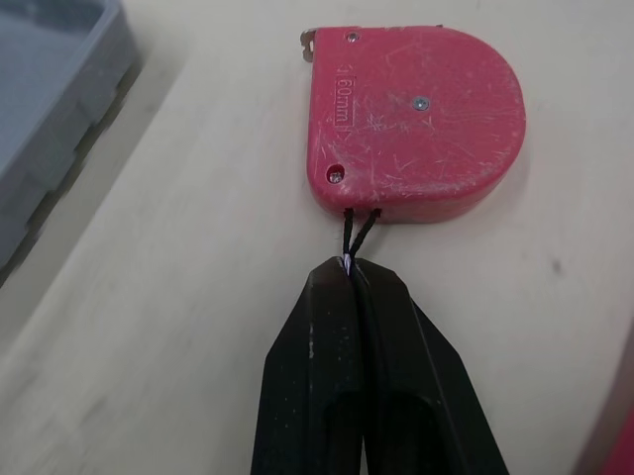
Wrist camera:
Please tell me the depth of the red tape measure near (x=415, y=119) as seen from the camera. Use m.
The distance from the camera to the red tape measure near (x=415, y=119) is 0.099m.
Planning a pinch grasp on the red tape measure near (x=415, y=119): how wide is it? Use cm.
Measured across, the red tape measure near (x=415, y=119) comes to 5.6cm.
